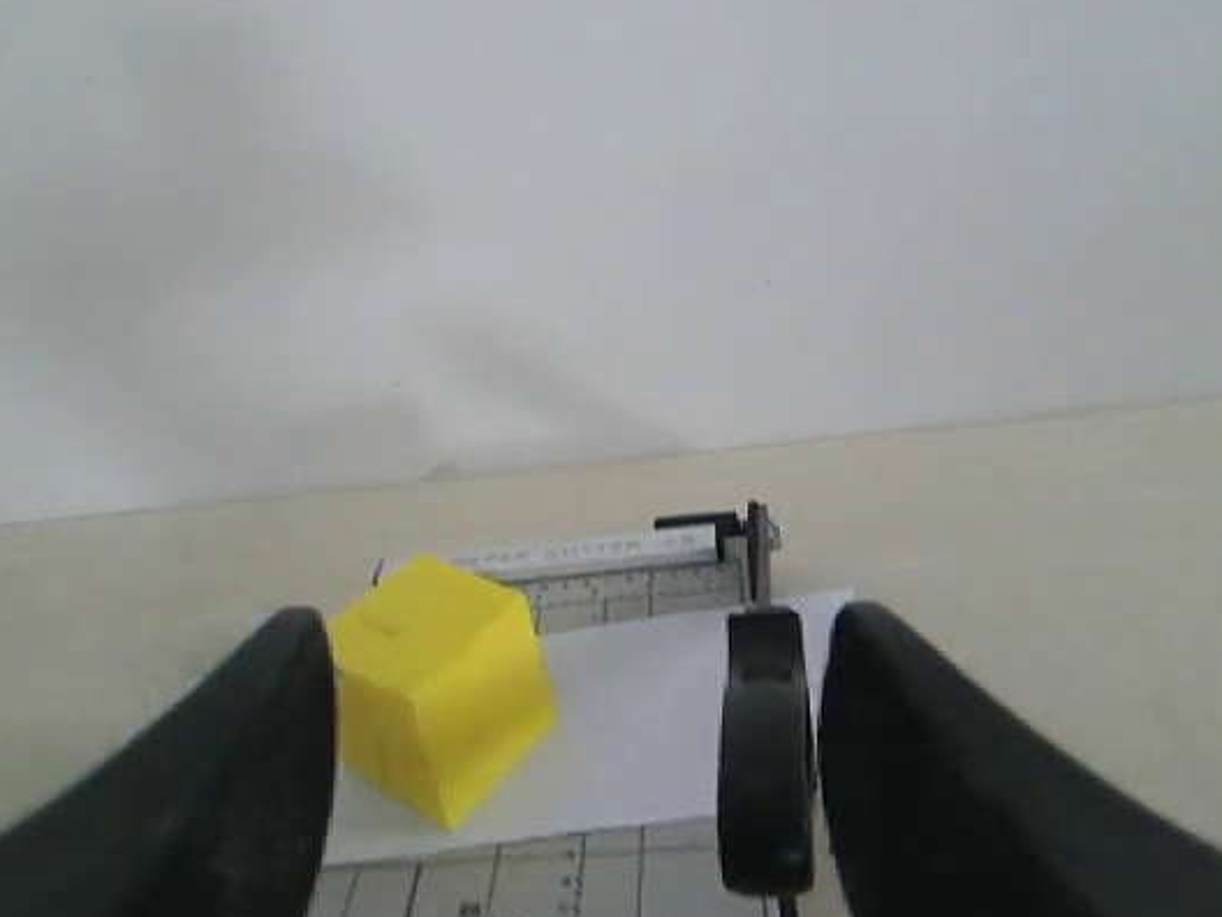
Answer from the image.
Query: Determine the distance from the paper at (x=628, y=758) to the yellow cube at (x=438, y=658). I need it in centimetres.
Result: Approx. 8.3 cm.
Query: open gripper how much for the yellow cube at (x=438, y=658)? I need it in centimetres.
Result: Approx. 8.5 cm.
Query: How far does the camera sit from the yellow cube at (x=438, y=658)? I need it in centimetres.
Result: Approx. 39.8 cm.
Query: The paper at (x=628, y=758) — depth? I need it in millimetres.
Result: Approx. 422 mm.
